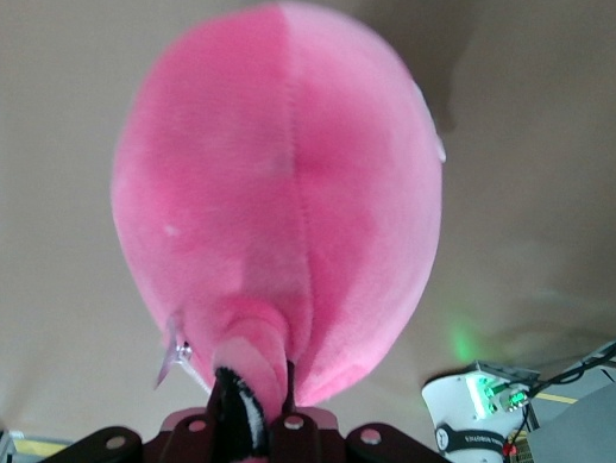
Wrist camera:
Input: what is distance of the surface at (226, 127) to the camera
Give it in metres. No need to be exact. Answer in a sentence.
Output: I'd say 0.18 m.
Input: Do you think the surface at (293, 418) or the surface at (583, 246) is closer to the camera? Answer in a sentence.
Output: The surface at (293, 418) is nearer.
Input: The surface at (492, 11) — depth? Give it in metres. No need to be exact. Tell me briefly.
Output: Somewhere near 0.45 m.
Input: Find the distance between the surface at (555, 106) and the camera. Give it in metres. No need to be exact. Tell me briefly.
Output: Estimated at 0.52 m.
